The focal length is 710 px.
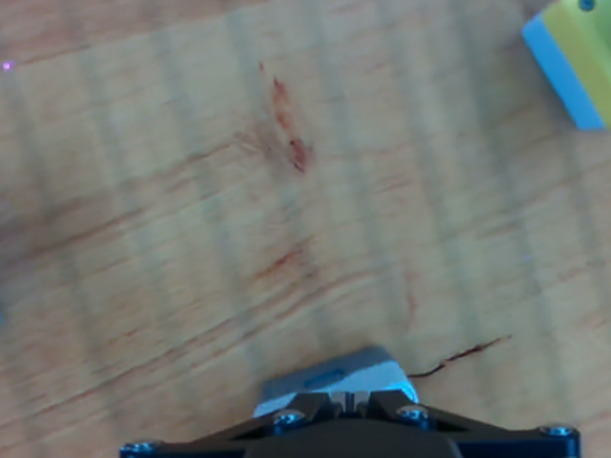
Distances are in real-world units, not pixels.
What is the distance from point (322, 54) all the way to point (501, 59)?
0.333 ft

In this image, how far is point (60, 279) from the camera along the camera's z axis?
391 millimetres

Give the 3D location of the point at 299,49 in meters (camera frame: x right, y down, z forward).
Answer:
(-0.003, -0.098, 0.389)

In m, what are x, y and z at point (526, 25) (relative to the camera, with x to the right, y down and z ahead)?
(0.122, -0.112, 0.383)

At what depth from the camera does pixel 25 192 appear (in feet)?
1.272

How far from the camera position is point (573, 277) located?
0.403m

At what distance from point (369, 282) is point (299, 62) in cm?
12.8

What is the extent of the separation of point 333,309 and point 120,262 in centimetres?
11.8

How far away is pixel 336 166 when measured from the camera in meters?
0.394

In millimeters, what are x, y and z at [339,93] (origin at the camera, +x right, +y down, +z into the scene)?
(19, -75, 392)

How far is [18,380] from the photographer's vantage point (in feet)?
1.285

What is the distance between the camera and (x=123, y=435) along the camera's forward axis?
395 mm

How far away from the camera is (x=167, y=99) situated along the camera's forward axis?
388 millimetres

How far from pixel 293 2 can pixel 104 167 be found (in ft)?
0.444

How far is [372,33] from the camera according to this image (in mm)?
390

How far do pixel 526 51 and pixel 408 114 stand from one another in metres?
0.076

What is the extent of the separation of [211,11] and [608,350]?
0.295 meters

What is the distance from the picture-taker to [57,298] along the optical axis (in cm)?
39.1
